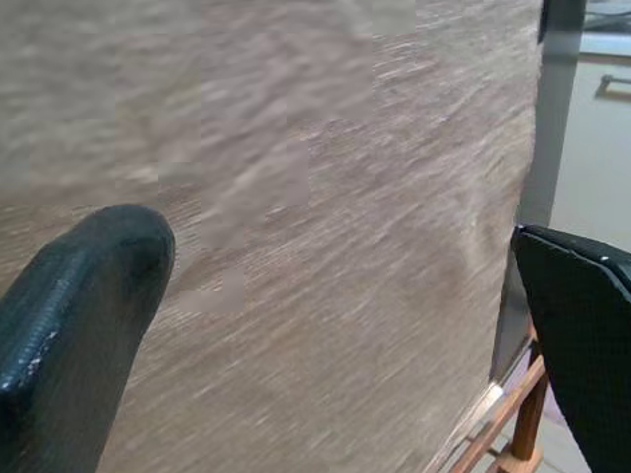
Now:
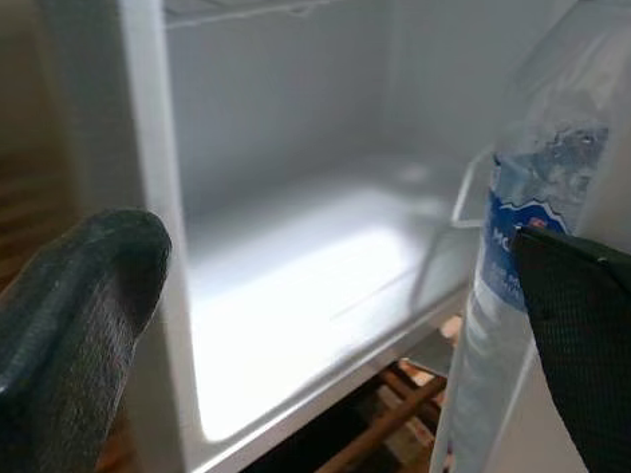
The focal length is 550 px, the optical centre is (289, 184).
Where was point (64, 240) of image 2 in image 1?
on the gripper
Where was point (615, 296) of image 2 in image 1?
on the gripper
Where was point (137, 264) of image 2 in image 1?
on the gripper
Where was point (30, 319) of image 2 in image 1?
on the gripper
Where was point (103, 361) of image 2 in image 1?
on the gripper
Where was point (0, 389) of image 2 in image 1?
on the gripper
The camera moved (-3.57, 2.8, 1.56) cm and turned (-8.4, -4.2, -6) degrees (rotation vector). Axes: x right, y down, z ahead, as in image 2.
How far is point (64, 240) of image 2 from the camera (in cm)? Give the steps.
Match in image 1: it moves with the camera, so can't triangulate
Estimated depth ≈ 8.0 cm
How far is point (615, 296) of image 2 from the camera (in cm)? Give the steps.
Match in image 1: it moves with the camera, so can't triangulate
Estimated depth ≈ 7.4 cm
